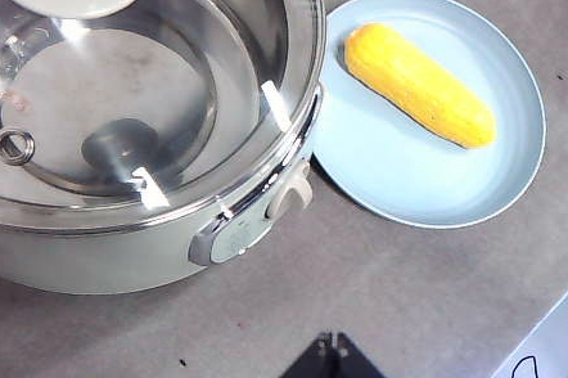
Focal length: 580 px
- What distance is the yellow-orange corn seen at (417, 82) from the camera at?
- 43.1 centimeters
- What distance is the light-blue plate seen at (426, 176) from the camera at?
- 44.2 centimeters
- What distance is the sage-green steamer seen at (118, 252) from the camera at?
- 27.5 centimeters
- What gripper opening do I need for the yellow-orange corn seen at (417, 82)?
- 4.4 centimeters
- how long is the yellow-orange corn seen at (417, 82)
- 13.4 centimeters
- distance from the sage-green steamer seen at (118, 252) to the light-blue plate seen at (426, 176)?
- 24.5 centimeters
